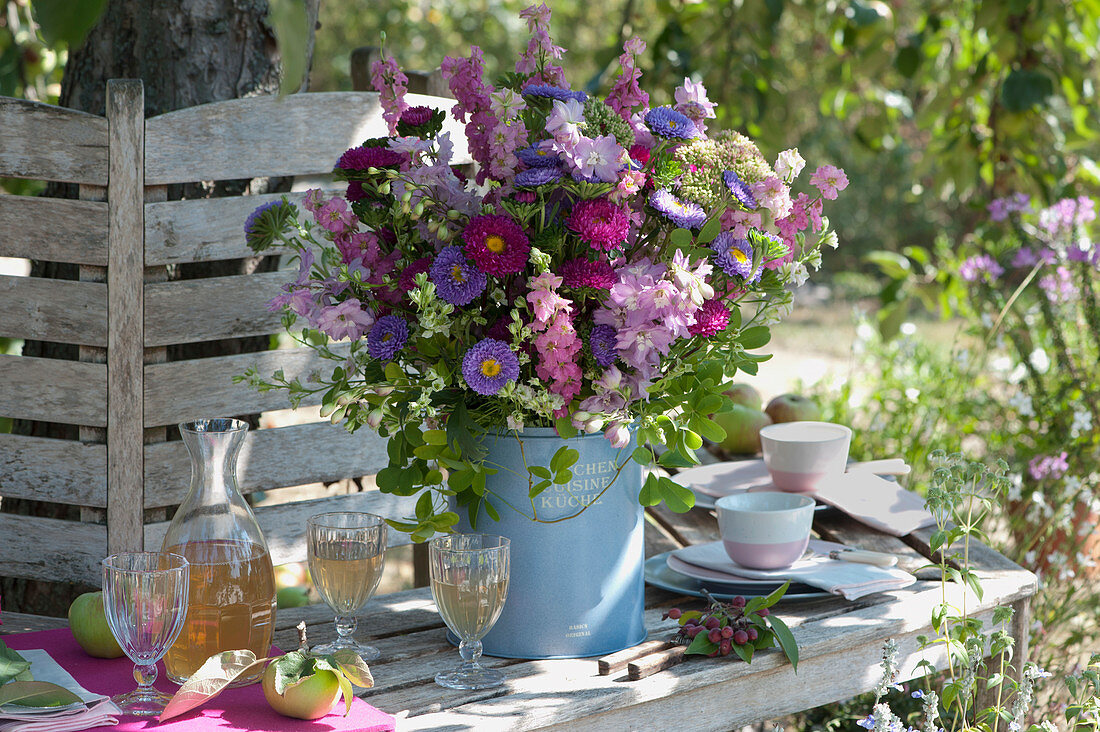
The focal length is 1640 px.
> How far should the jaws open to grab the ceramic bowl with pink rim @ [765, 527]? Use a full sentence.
Side to side, the width of the ceramic bowl with pink rim @ [765, 527] is about 10 centimetres.
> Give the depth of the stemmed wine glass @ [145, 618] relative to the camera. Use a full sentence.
The distance from the camera to the stemmed wine glass @ [145, 618] is 142 centimetres.
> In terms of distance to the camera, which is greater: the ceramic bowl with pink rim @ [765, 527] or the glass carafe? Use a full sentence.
Between the ceramic bowl with pink rim @ [765, 527] and the glass carafe, the greater distance from the camera belongs to the ceramic bowl with pink rim.
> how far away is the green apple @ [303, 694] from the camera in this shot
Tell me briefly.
The depth of the green apple @ [303, 694] is 143 centimetres.
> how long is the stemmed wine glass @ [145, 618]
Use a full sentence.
Judging from the image, the stemmed wine glass @ [145, 618] is about 14 centimetres long.
